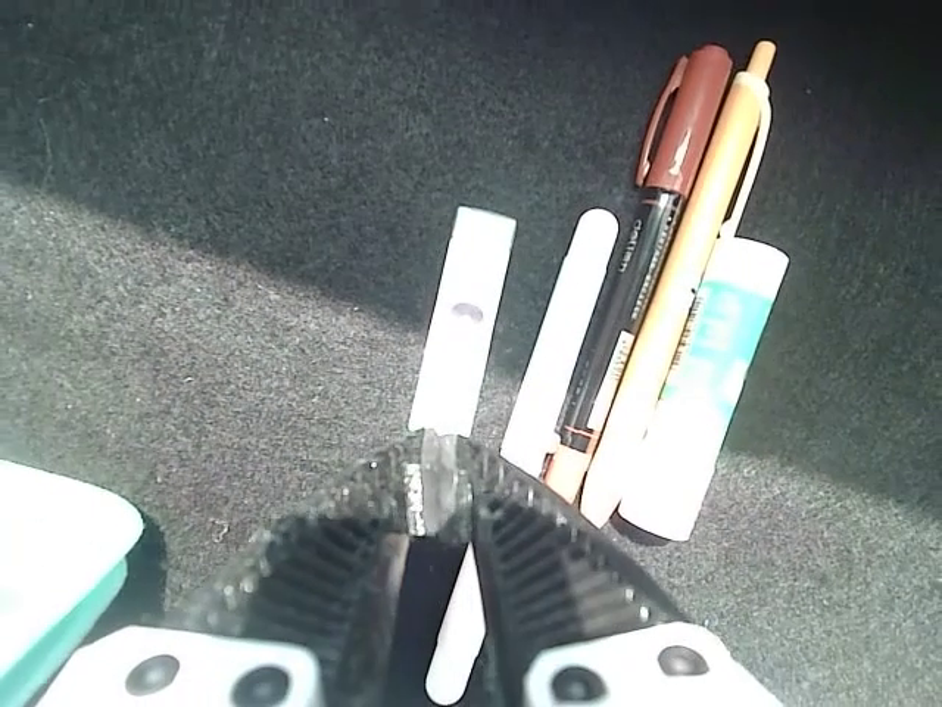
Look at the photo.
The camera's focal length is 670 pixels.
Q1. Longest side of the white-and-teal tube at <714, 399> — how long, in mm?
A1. Around 86 mm long.

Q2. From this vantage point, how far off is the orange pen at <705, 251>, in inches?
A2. It's roughly 7.4 in from the lens.

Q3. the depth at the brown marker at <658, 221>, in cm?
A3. Around 18.8 cm.

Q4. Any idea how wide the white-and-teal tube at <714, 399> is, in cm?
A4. Around 2.0 cm across.

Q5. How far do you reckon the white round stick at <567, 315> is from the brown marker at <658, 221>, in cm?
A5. ~3.6 cm

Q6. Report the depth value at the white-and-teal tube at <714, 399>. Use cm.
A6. Its depth is about 18.5 cm.

